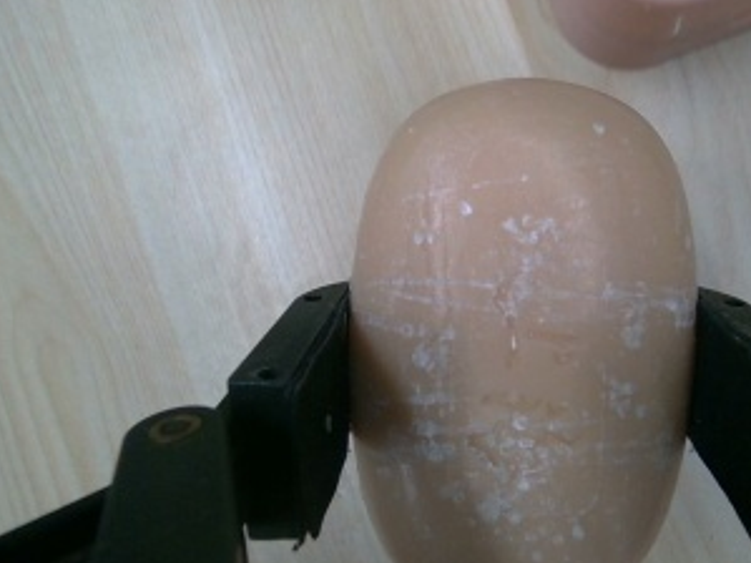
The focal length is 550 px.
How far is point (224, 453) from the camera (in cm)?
6.1
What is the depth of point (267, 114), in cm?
14.7
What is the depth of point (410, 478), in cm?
7.8
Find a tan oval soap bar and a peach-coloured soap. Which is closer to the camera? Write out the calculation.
Tan oval soap bar: at (523, 280), depth ≈ 7.3 cm
Peach-coloured soap: at (634, 21), depth ≈ 11.9 cm
Compare the depths: 7.3 < 11.9
Answer: tan oval soap bar
